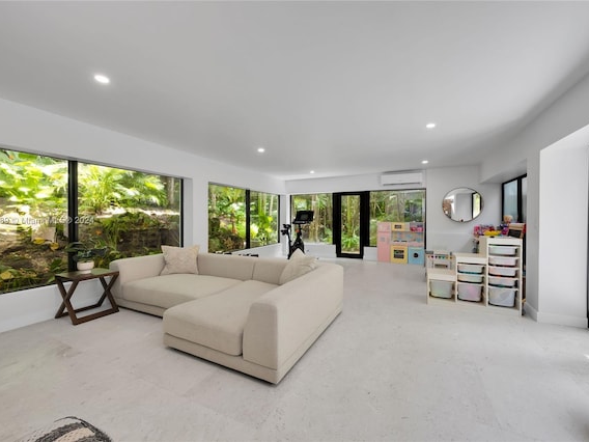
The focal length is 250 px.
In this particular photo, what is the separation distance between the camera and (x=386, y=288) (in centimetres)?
413

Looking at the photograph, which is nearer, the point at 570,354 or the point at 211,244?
the point at 570,354

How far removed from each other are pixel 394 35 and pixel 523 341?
292cm

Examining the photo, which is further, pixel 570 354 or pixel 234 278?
pixel 234 278

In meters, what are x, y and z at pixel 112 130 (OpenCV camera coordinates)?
(-2.53, -1.26, 3.41)

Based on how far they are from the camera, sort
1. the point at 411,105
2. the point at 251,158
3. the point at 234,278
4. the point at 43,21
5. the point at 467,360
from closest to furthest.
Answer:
the point at 43,21 → the point at 467,360 → the point at 411,105 → the point at 234,278 → the point at 251,158

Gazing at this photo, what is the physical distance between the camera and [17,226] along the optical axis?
9.16 ft

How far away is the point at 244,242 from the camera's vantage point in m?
6.37

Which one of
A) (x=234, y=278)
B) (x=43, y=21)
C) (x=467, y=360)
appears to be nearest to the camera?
(x=43, y=21)

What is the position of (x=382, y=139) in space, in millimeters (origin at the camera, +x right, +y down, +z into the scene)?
(1347, -1256, 3807)

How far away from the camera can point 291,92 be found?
93.5 inches

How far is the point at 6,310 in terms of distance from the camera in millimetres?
2602

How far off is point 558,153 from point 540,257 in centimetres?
117

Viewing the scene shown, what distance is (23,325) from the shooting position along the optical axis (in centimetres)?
269

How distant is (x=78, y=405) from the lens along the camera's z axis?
1.58 metres

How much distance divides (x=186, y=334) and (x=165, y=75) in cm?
220

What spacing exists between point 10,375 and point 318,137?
3.95 meters

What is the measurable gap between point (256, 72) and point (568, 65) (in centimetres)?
247

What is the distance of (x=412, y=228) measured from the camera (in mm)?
6457

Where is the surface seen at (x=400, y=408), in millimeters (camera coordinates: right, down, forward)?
(669, 1181, 1561)

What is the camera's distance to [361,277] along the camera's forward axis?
16.2 feet

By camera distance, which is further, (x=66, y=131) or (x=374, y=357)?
(x=66, y=131)

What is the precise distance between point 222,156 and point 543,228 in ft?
15.9
